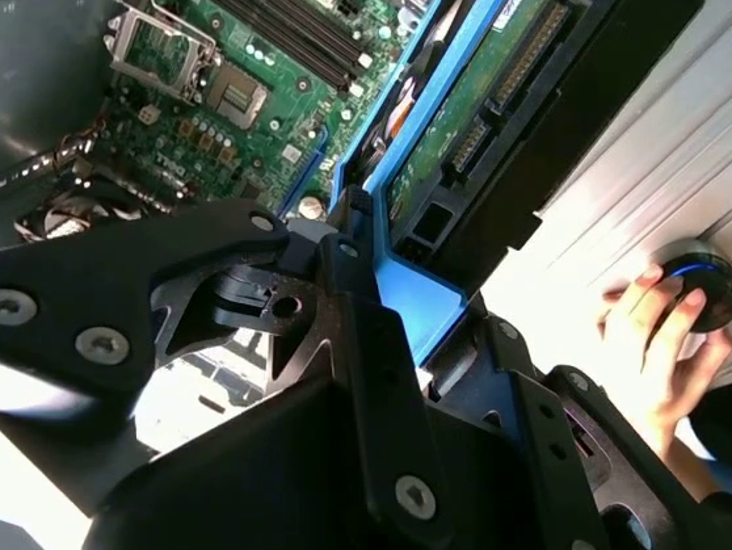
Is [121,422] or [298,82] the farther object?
[298,82]

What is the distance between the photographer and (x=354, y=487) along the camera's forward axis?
0.065 m

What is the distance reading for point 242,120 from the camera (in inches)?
16.02

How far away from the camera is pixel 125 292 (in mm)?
77

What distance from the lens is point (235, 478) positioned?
0.063 meters

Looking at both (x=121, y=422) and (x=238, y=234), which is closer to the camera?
(x=121, y=422)

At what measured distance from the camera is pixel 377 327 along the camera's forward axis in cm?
9.2

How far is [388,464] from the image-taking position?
0.222 ft

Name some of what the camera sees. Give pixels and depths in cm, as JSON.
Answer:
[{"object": "disk", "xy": [480, 104], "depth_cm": 11.9}, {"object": "black knob", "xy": [706, 289], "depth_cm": 39.8}]

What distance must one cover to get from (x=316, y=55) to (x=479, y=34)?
26.3 cm

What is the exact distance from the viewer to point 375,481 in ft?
0.212

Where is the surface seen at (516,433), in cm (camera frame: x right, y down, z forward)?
(2.6, 2.8, 9.0)

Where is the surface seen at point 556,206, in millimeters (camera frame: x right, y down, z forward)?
(158, -56, 429)

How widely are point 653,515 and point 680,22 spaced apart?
93 mm

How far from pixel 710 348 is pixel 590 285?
10.8 cm

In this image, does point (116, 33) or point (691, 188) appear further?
point (691, 188)

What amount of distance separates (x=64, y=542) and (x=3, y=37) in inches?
12.10

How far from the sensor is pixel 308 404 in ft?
0.259
